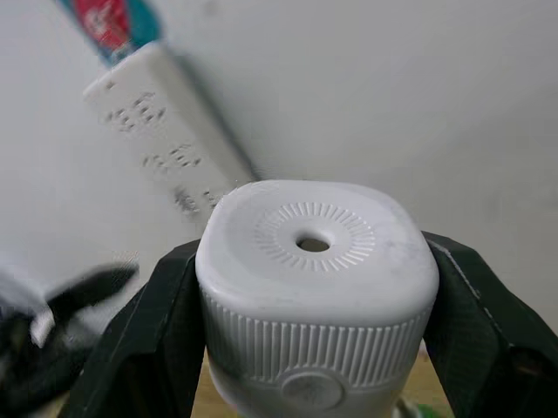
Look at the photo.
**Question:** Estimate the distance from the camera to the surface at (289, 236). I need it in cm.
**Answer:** 8.5 centimetres

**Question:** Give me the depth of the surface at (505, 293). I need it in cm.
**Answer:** 6.5 centimetres

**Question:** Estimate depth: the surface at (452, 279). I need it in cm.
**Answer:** 7.2 centimetres

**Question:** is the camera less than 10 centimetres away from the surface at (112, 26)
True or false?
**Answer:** false

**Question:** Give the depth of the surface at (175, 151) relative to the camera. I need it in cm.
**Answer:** 29.0 centimetres

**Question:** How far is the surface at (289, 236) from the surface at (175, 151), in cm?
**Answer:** 23.2 centimetres

